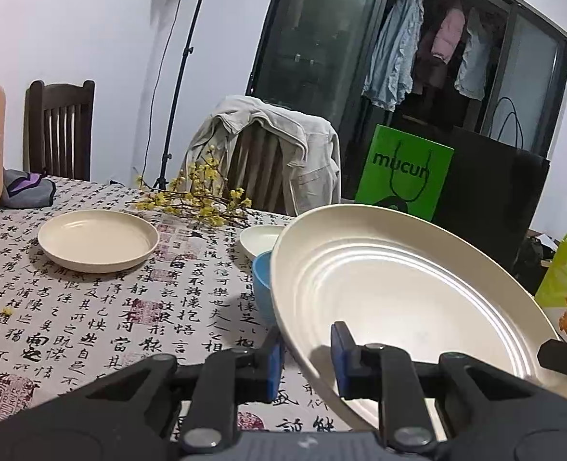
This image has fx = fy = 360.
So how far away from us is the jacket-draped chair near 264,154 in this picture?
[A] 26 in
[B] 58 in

[B]

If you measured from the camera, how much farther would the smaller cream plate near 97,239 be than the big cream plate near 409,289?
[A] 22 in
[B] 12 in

[B]

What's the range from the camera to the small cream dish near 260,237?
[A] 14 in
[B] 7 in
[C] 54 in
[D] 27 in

[D]

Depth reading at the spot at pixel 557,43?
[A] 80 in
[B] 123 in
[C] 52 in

[A]

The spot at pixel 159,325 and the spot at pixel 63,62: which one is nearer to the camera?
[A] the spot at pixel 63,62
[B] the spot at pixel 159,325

[B]

